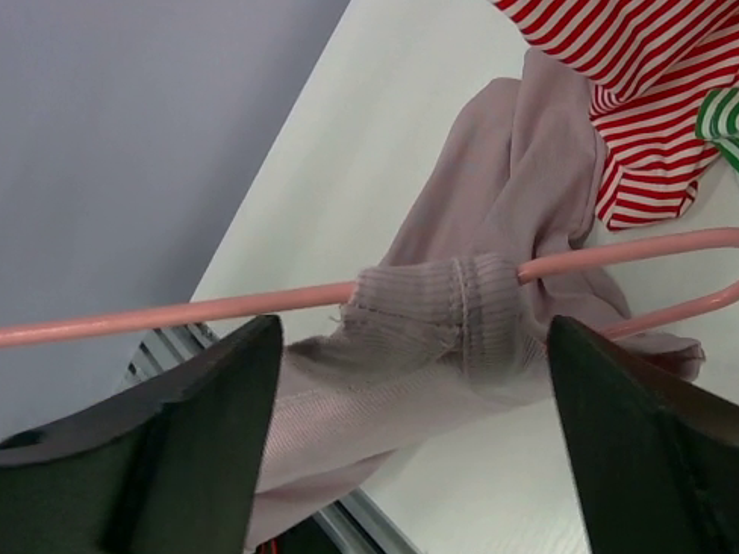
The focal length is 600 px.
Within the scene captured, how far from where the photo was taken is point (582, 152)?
40.9 centimetres

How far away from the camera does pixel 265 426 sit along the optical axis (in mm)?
142

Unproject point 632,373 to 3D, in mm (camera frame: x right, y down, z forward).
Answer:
(46, 17, 100)

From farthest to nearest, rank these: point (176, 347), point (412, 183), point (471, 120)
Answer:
point (176, 347) > point (412, 183) > point (471, 120)

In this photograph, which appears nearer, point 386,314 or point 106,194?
point 386,314

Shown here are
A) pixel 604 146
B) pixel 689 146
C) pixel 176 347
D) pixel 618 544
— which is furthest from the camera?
pixel 176 347

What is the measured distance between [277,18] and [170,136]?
0.601ft

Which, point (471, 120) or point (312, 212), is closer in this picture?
point (471, 120)

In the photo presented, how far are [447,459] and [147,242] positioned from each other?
0.448 meters

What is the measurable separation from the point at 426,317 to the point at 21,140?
0.565 meters

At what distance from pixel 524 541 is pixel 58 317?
54.8cm

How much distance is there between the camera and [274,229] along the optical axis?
64.6 cm

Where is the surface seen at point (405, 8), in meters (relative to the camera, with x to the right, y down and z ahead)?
(0.037, -0.281, 0.607)

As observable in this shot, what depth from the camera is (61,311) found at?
0.677 m

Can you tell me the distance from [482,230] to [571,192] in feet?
0.235

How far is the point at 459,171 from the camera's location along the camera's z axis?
48.8cm

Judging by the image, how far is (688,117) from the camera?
33.3cm

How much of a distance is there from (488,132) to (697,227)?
0.184m

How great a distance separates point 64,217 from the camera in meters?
0.636

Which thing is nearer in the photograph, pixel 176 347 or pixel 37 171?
pixel 37 171

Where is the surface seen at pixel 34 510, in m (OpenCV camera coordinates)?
(-0.032, 0.022, 0.060)

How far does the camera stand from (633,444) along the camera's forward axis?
92 millimetres

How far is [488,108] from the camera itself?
1.546 ft
